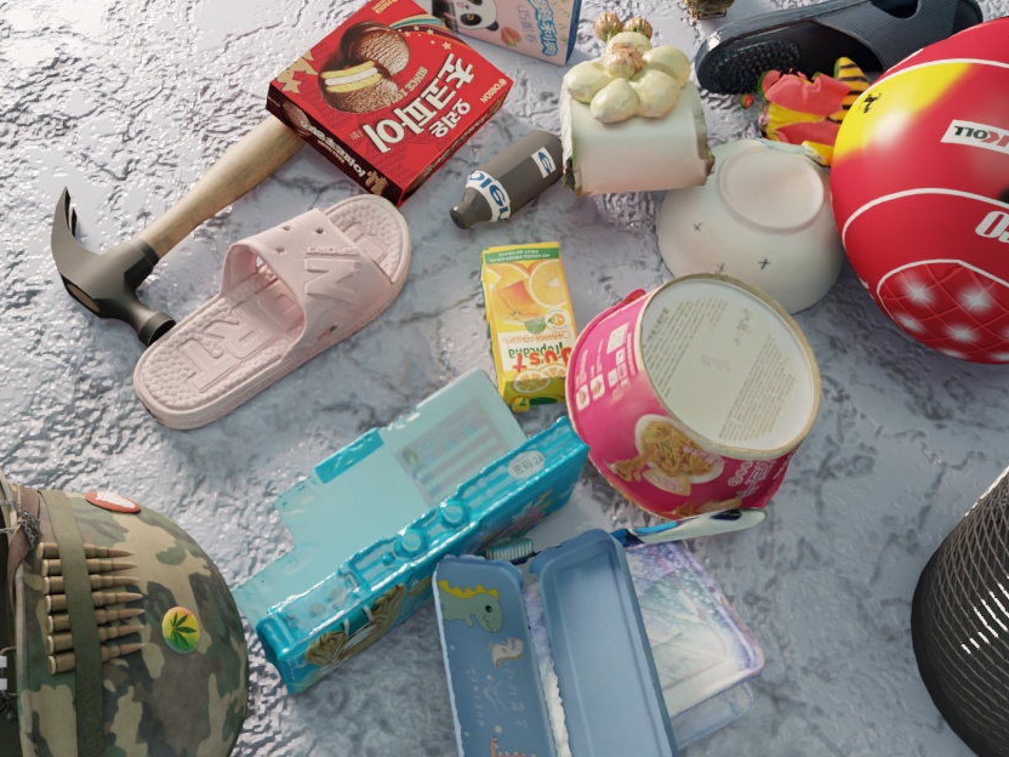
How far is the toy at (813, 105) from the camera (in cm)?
92.7
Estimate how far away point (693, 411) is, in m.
0.72
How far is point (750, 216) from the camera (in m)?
0.84
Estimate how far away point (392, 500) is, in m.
0.66
